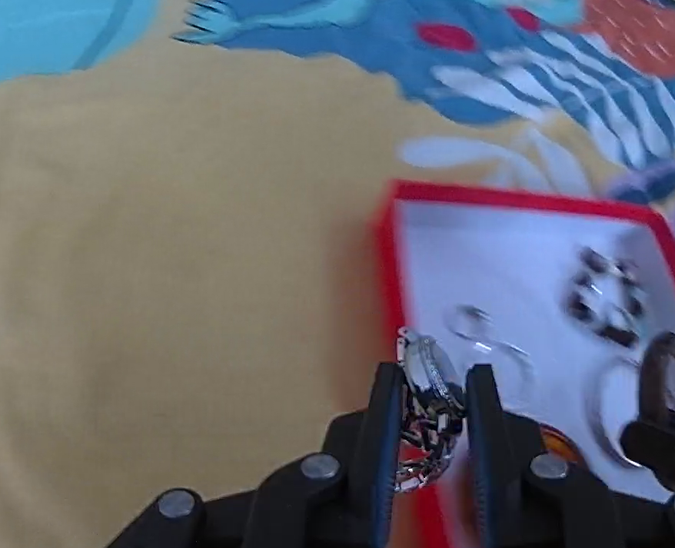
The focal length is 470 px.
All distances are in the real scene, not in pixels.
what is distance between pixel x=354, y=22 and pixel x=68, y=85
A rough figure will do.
0.24 meters
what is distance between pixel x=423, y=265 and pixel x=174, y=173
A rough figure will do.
0.15 meters
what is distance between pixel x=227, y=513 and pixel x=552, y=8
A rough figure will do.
0.63 meters
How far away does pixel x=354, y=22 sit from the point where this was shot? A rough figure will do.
0.37 meters
